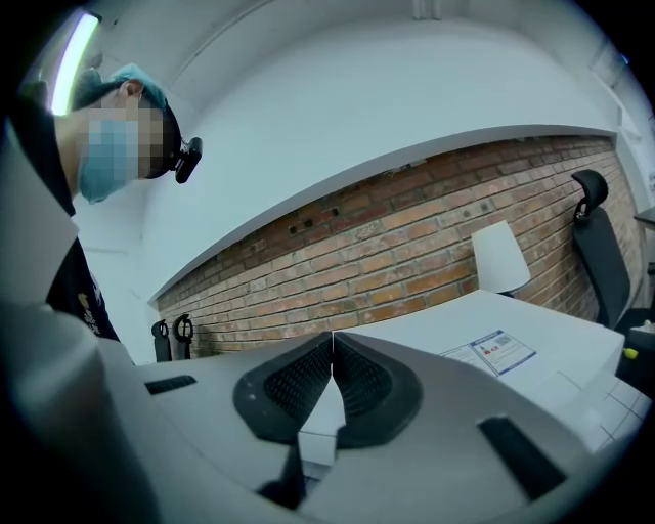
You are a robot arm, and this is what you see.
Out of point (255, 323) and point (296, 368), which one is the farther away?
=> point (255, 323)
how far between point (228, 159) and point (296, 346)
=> 93 cm
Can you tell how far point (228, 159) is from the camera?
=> 63 cm
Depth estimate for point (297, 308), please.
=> 62 cm
